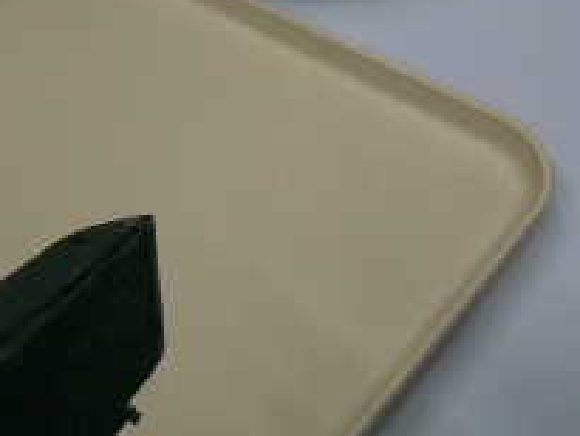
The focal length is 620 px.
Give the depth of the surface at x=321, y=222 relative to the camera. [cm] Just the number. 21.5
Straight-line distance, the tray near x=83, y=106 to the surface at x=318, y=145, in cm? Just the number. 10.4
